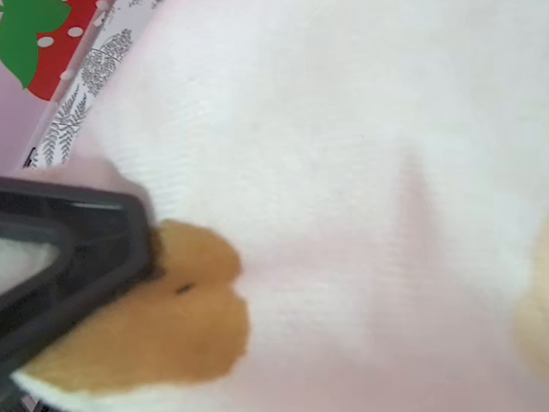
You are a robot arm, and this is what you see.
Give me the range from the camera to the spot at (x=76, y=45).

~49.2 cm

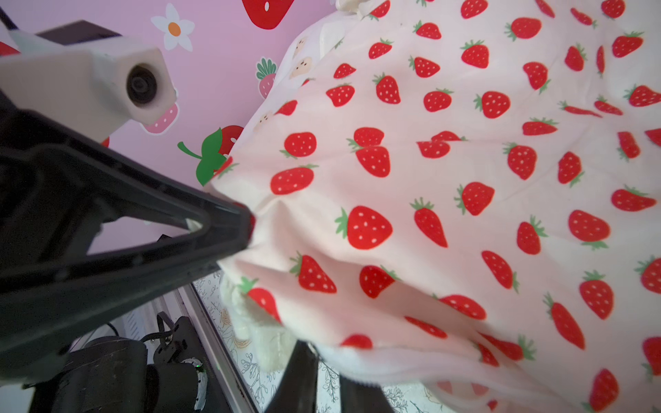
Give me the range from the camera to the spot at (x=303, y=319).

~7.1 cm

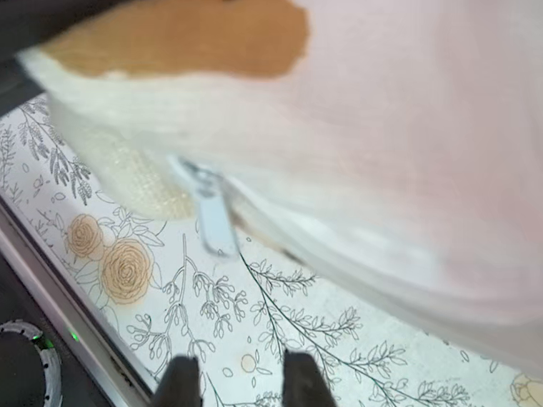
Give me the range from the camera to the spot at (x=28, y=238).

~35.0 cm

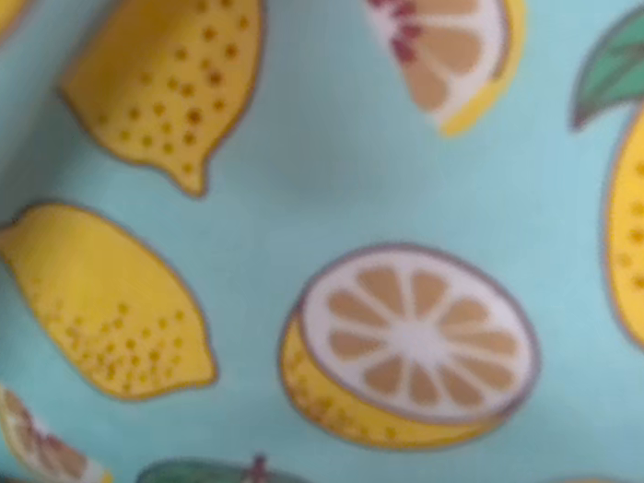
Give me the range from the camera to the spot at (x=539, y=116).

~6.0 cm

